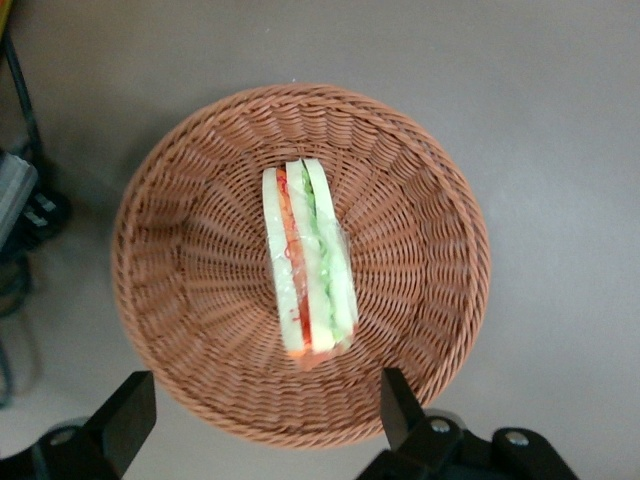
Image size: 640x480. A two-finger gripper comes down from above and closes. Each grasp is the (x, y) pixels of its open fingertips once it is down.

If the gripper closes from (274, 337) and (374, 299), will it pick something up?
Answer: Yes

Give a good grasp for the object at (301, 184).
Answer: [[248, 289], [378, 266]]

